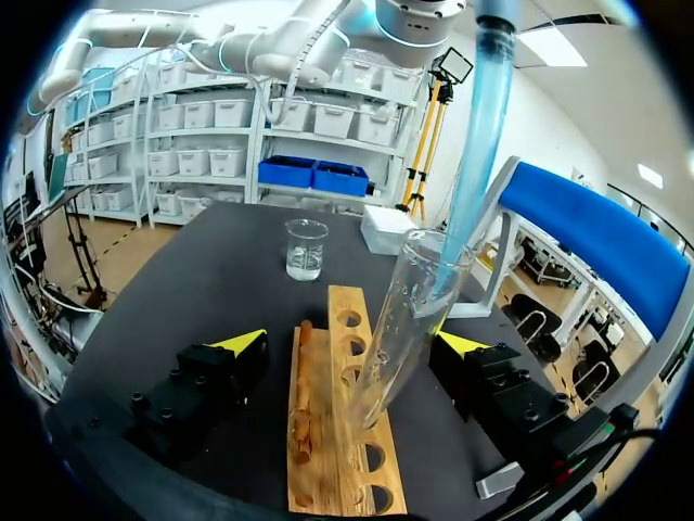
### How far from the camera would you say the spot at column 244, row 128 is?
141 cm or so.

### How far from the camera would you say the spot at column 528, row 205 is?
20 cm or so.

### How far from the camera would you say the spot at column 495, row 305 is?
40 cm or so.

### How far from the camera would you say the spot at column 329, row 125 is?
142 cm or so.

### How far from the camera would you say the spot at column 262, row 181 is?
160 cm or so.

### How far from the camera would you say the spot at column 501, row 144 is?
212 cm or so.

